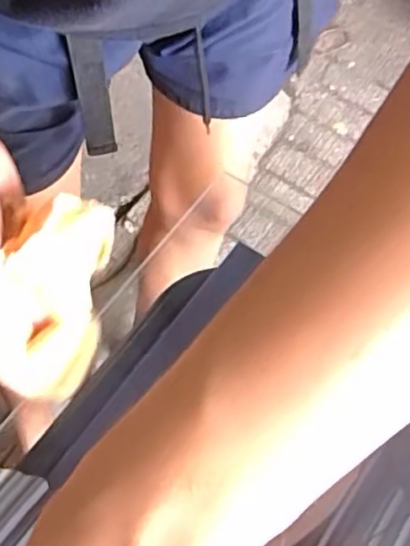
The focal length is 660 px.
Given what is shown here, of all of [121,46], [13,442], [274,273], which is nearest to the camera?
[274,273]

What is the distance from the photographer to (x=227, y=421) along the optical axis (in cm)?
16.9

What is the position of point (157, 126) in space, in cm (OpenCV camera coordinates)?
(-5.0, -15.0, 69.6)

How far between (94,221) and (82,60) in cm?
16.3

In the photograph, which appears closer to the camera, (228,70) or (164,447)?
(164,447)

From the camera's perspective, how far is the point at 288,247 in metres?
0.177

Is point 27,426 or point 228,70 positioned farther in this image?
point 27,426

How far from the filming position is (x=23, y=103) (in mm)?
515

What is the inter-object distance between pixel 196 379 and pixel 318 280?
0.139 ft

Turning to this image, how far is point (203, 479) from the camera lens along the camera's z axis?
17.2 centimetres

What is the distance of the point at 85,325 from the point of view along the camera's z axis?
36.0cm

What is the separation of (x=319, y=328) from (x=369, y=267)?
19 millimetres

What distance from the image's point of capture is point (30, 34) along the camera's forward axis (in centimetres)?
47.8

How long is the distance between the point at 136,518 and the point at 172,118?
529mm

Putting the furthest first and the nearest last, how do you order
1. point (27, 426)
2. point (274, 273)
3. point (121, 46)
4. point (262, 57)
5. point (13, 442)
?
1. point (13, 442)
2. point (27, 426)
3. point (262, 57)
4. point (121, 46)
5. point (274, 273)

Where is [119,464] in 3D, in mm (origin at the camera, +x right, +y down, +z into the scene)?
(-24, 55, 185)

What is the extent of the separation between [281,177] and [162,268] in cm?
57.1

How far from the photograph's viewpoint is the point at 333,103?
4.758 feet

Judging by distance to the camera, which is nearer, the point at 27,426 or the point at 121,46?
the point at 121,46

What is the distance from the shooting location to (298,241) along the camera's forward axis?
17.5 centimetres

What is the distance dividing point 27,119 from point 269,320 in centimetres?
41.7

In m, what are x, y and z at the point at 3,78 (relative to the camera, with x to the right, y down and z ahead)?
(-0.152, -0.145, 0.505)

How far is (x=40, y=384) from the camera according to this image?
0.339 meters
